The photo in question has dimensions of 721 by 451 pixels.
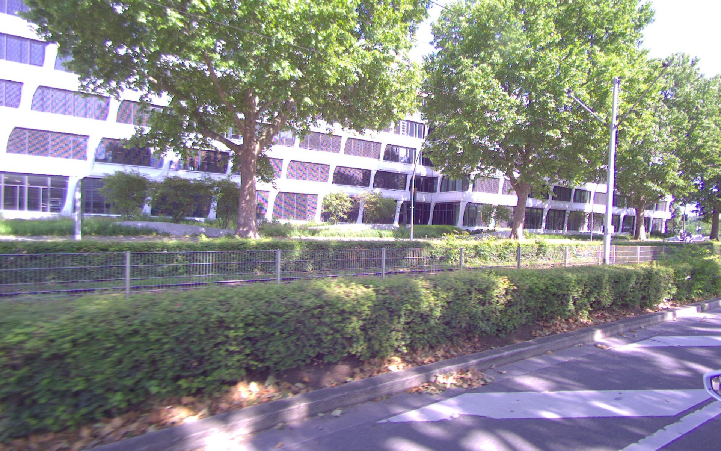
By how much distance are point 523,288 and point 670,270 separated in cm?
483

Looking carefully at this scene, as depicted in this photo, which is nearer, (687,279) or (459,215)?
(687,279)

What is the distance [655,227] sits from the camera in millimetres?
64482

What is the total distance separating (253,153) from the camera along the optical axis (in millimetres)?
21355

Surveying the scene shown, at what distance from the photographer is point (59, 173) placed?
3152cm

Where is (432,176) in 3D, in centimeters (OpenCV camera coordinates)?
(977, -704, 5267)

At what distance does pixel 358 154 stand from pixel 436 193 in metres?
12.6

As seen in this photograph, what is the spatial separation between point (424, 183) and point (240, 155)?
116 feet

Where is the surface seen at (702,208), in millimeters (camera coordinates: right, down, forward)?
(58787, -3351, 64005)

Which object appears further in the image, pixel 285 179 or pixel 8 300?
pixel 285 179

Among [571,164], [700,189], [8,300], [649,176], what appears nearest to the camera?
[8,300]

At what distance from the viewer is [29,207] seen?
37.3 meters

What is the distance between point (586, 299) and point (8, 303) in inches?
365

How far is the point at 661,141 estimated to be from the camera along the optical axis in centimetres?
3990

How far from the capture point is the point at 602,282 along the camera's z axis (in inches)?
242

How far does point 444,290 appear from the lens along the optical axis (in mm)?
4271

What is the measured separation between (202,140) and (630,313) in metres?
24.8

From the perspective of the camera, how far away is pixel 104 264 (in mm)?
8372

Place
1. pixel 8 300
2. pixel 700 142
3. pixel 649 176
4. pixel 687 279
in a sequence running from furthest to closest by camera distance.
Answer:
pixel 649 176 > pixel 700 142 > pixel 687 279 > pixel 8 300

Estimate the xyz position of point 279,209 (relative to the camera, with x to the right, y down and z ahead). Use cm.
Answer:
(-945, -204, 4158)

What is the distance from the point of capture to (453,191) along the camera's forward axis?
1912 inches

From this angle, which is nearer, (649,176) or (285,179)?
(285,179)

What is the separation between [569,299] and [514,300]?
142 centimetres
